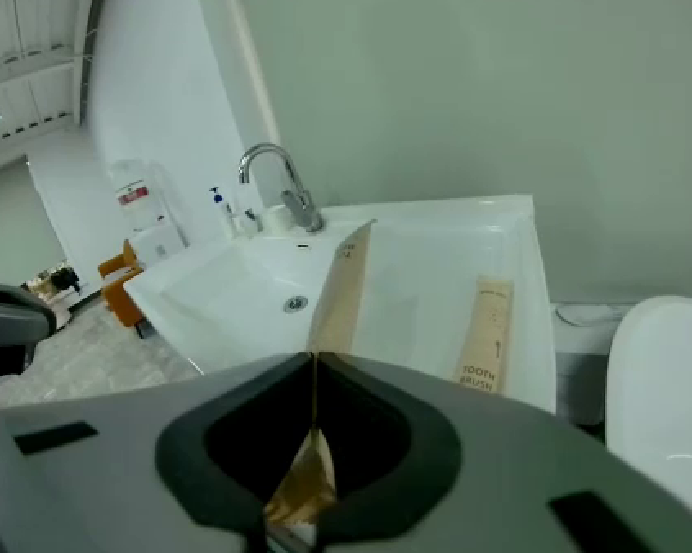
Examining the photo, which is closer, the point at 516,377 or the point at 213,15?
the point at 516,377

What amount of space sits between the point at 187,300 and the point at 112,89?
6.634 ft

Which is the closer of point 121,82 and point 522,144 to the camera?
point 522,144

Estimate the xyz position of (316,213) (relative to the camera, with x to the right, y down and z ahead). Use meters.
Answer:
(-0.076, -0.164, 0.623)

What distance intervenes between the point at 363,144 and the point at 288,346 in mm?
600

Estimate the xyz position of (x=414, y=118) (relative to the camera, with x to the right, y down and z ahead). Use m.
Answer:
(0.194, -0.413, 0.567)

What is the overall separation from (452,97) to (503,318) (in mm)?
541

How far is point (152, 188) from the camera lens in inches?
48.24

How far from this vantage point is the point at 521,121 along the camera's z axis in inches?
17.81

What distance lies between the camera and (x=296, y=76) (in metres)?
0.629

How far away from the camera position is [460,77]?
454 mm

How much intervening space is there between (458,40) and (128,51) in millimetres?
1738

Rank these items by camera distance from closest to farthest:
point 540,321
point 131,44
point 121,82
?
1. point 540,321
2. point 131,44
3. point 121,82

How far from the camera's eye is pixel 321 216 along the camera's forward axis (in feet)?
2.156

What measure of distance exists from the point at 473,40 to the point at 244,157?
0.613 meters

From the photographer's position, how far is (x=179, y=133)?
862mm

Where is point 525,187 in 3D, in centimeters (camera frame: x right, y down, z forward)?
(46.4, -20.9, 53.4)

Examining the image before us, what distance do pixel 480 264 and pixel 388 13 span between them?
646mm

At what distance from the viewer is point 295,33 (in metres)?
0.537

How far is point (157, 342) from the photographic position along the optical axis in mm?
1661

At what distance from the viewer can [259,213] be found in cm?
84.2

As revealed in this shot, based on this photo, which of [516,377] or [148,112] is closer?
[516,377]

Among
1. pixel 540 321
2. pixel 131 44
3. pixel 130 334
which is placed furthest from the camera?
pixel 130 334
